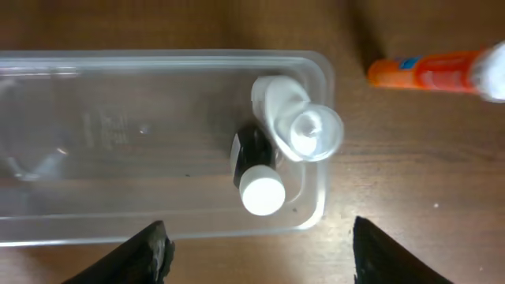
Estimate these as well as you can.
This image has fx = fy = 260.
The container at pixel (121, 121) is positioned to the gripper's left.
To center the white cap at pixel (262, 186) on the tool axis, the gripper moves 0.8 cm right and 3.2 cm down.
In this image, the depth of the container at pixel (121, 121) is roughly 26.5 cm.
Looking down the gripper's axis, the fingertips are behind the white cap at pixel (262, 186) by 7.8 cm.
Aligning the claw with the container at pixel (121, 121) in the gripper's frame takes 13.4 cm left and 2.1 cm down.
